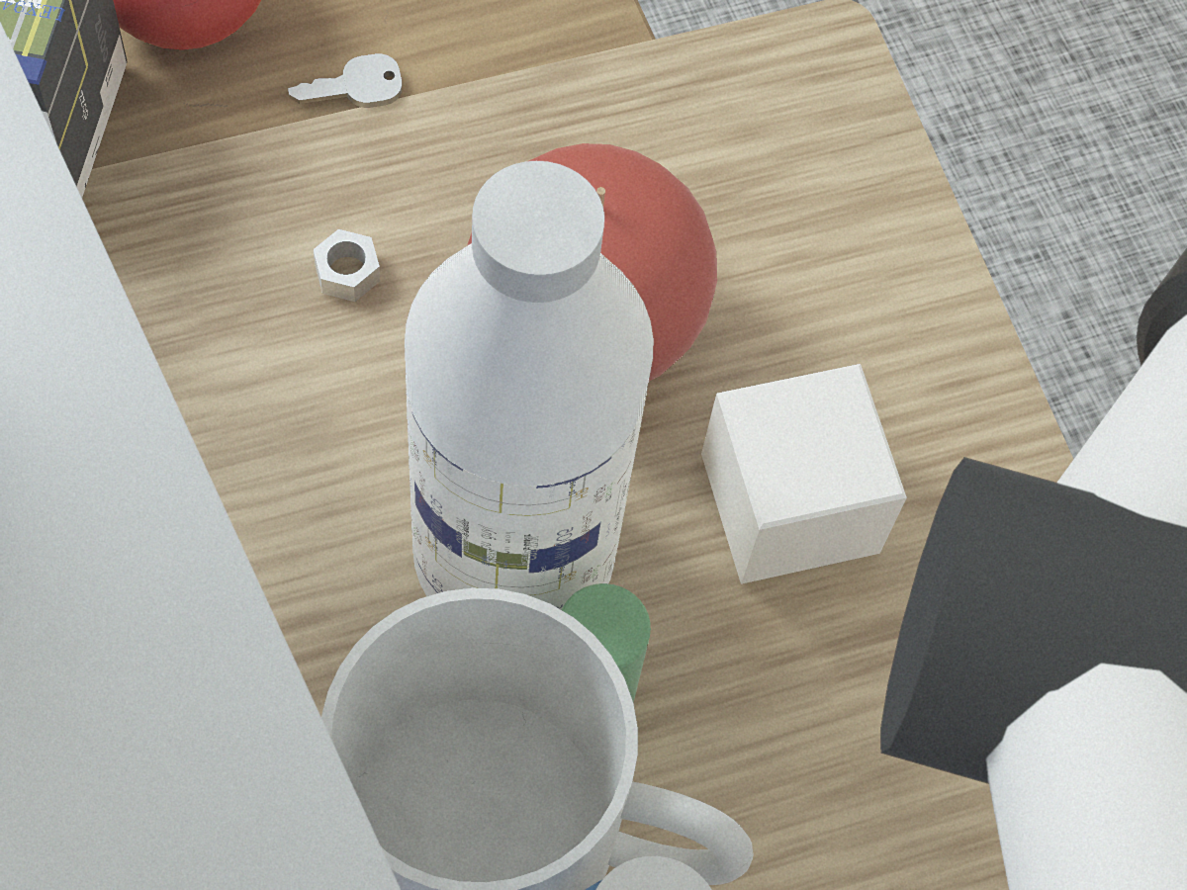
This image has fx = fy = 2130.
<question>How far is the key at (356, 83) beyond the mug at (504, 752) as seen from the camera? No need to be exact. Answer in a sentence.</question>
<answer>Along the optical axis, the key at (356, 83) is offset behind the mug at (504, 752) by 10 cm.</answer>
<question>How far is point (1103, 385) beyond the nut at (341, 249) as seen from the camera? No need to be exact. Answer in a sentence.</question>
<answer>Along the optical axis, point (1103, 385) is offset behind the nut at (341, 249) by 106 cm.</answer>
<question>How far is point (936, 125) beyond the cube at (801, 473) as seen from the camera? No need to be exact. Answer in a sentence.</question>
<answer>Along the optical axis, point (936, 125) is offset behind the cube at (801, 473) by 122 cm.</answer>
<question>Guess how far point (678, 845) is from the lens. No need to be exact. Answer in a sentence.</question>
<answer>The estimated depth of point (678, 845) from the camera is 62 cm.</answer>
